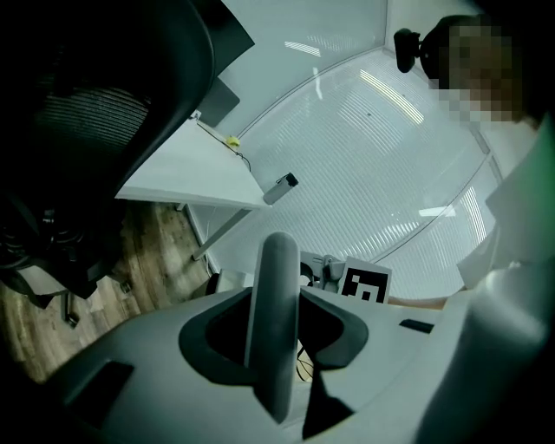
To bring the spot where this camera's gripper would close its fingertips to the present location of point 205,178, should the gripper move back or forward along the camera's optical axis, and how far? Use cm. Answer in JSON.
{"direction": "forward", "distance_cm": 25.8}

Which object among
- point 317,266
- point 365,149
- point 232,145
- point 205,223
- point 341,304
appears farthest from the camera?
point 205,223

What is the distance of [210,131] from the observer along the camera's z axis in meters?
0.62

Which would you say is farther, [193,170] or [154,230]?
[154,230]

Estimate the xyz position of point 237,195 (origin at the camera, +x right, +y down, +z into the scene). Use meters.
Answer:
(-0.146, -0.105, 0.476)

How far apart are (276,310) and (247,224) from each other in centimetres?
83.1

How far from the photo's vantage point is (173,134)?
329mm

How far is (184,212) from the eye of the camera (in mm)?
1110

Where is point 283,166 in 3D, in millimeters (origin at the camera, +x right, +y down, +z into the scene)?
(45, -351, 772)

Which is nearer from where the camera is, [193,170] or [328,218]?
[193,170]

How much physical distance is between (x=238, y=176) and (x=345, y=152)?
23.42 inches

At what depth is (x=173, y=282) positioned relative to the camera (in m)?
0.71

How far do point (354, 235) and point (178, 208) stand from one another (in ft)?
4.55

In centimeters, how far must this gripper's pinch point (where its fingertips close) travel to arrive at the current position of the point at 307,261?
11.0

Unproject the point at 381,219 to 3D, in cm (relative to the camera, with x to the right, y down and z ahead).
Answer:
(54.9, -1.9, 57.6)

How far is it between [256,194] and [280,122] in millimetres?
572

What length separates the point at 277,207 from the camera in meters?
0.80

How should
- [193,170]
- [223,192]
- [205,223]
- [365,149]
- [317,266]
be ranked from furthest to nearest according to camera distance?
[205,223] > [365,149] > [223,192] > [193,170] > [317,266]

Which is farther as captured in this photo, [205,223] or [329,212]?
[205,223]

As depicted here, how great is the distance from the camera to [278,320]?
2.89 inches

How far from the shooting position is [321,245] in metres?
0.71

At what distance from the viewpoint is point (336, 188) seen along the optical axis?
26.10 inches

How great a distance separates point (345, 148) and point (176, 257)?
133.9cm

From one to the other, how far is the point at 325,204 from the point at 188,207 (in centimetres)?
118.5

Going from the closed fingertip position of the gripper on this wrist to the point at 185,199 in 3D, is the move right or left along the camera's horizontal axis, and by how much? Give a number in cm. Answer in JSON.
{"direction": "left", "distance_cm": 23.7}

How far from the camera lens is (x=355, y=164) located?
613 mm

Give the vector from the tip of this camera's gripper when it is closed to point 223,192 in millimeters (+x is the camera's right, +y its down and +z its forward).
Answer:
(-181, -154, 297)
